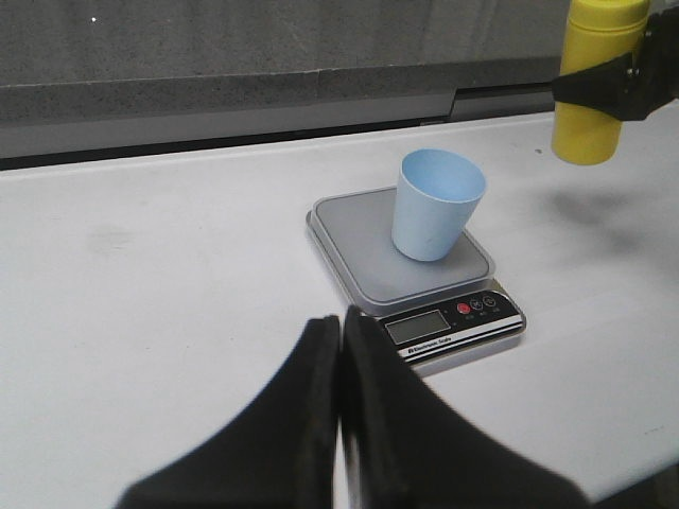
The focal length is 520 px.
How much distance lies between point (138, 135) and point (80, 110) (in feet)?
0.228

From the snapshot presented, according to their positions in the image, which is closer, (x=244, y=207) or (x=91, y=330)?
(x=91, y=330)

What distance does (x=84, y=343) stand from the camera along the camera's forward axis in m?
0.414

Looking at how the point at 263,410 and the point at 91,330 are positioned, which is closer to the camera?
the point at 263,410

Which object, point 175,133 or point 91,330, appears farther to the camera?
point 175,133

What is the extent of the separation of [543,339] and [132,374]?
0.355 meters

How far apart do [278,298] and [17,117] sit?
1.040 feet

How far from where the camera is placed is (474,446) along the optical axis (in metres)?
0.069

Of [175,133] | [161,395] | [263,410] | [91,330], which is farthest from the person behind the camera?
[175,133]

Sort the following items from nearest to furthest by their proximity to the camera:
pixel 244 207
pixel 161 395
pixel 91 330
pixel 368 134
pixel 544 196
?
pixel 161 395 → pixel 91 330 → pixel 244 207 → pixel 544 196 → pixel 368 134

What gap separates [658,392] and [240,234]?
16.00 inches

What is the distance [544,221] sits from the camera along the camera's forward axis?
24.11 inches

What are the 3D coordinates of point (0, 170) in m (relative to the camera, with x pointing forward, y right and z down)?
(0.560, -0.363, -0.065)

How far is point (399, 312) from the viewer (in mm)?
452

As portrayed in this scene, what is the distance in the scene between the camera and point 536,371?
0.451m

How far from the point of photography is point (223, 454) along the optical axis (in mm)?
66

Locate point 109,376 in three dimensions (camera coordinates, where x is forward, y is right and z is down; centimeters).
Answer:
(39.6, -17.4, 11.0)

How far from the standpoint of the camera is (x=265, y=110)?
2.073 ft

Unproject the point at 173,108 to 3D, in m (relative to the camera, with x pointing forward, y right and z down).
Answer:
(0.570, -0.182, -0.133)

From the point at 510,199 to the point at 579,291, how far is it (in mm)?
145

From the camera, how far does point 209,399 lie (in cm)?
39.3

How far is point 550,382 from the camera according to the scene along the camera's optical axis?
445 mm

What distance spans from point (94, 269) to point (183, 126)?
0.686ft
